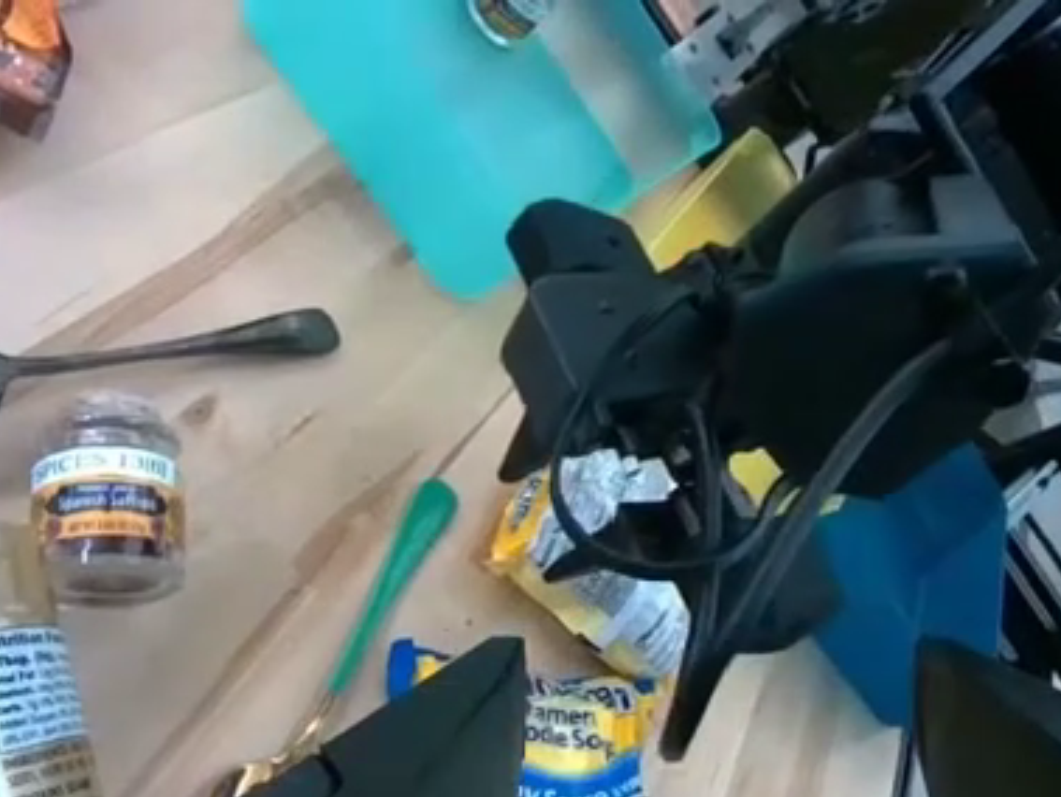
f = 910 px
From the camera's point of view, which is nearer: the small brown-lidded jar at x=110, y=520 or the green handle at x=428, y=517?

the small brown-lidded jar

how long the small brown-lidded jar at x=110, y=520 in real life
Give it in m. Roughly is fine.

0.06 m

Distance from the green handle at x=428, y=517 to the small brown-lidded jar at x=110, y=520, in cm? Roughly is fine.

15 cm

